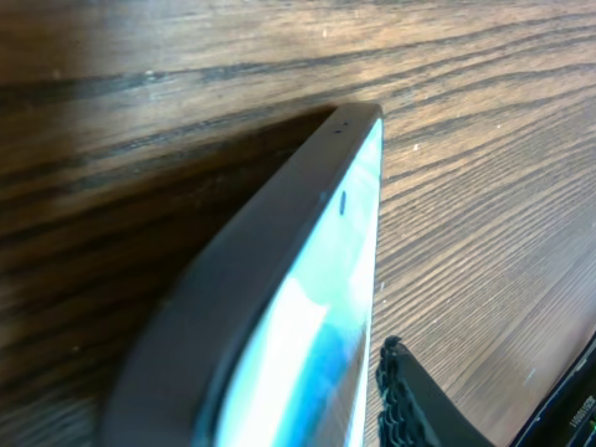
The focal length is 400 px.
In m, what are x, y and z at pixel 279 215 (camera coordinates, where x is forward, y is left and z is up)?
(0.066, 0.003, 0.001)

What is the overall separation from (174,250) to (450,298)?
11.5cm

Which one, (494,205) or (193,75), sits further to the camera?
(494,205)

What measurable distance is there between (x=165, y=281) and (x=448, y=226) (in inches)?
3.65

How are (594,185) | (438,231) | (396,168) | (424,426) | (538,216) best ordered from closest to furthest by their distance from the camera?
1. (424,426)
2. (396,168)
3. (438,231)
4. (538,216)
5. (594,185)

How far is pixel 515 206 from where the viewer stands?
15.7cm

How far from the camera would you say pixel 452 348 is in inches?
6.80

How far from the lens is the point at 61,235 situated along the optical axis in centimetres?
6.0

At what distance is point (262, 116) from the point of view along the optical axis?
0.074 meters

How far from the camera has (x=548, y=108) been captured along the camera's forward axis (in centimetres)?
14.2

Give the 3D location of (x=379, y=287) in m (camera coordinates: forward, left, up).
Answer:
(0.118, -0.024, -0.019)

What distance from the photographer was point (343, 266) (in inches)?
2.89

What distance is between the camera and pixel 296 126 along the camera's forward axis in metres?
0.079

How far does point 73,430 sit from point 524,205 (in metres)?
0.166

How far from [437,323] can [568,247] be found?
0.124 m

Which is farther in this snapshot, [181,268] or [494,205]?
[494,205]

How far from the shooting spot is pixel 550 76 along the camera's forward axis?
0.134 metres

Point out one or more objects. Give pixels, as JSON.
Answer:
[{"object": "glass", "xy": [319, 335]}]
